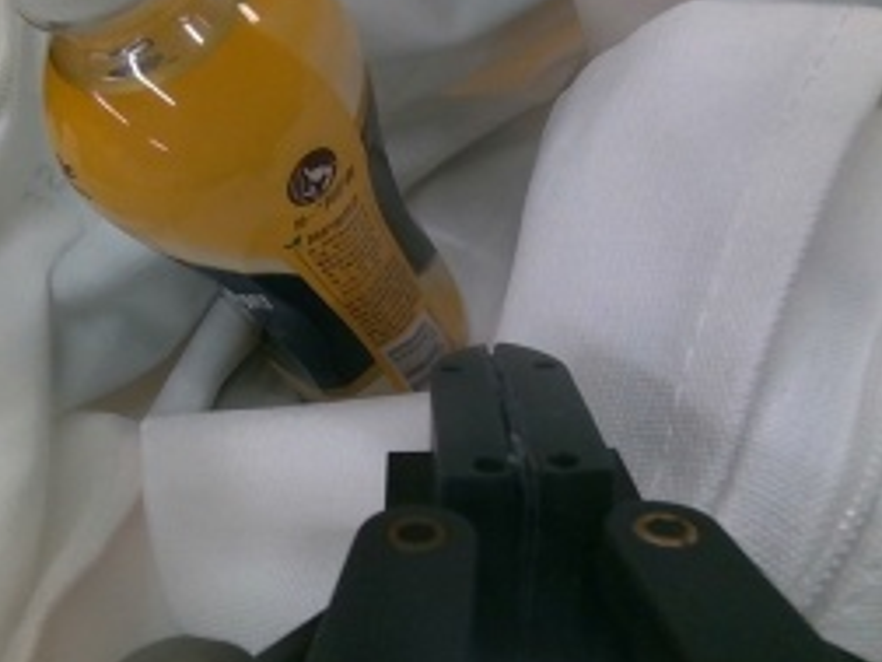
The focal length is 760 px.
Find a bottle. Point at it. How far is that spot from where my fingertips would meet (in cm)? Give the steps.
Where the fingertips would meet: at (486, 407), depth ≈ 11.2 cm
Bottle: at (211, 127), depth ≈ 12.2 cm
Forward = object depth - fingertip depth = 12.2 - 11.2 = 1.0 cm
Right of the fingertips ≈ -4.3 cm
Down from the fingertips ≈ -4.4 cm
Total distance = √(forward² + right² + down²) = √(1.0² + (-4.3)² + (-4.4)²) = 6.2 cm
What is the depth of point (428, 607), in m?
0.06
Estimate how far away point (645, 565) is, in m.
0.07
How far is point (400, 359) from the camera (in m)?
0.20
